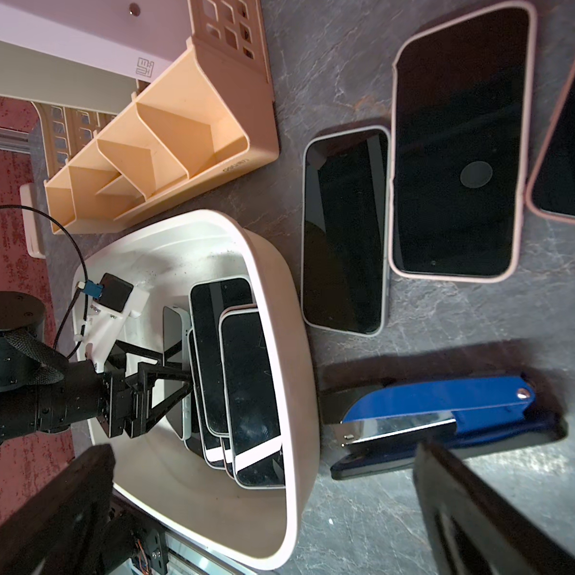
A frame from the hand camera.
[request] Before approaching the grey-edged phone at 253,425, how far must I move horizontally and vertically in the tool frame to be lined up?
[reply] Left: 0.007m, down: 0.162m
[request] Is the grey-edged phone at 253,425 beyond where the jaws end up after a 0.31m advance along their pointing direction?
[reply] No
